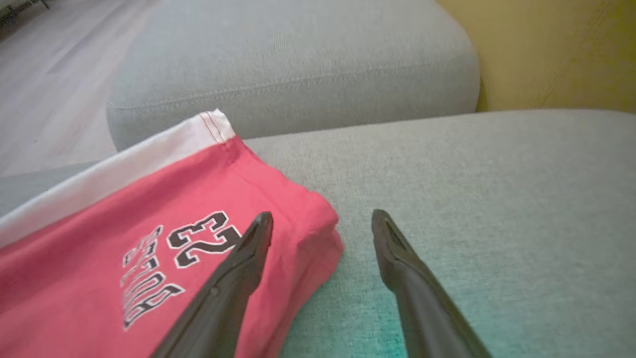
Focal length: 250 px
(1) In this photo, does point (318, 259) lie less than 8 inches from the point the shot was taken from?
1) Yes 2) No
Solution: 1
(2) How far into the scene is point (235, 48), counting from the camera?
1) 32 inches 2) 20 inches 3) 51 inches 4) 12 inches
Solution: 4
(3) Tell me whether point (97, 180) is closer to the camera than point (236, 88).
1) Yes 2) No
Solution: 1
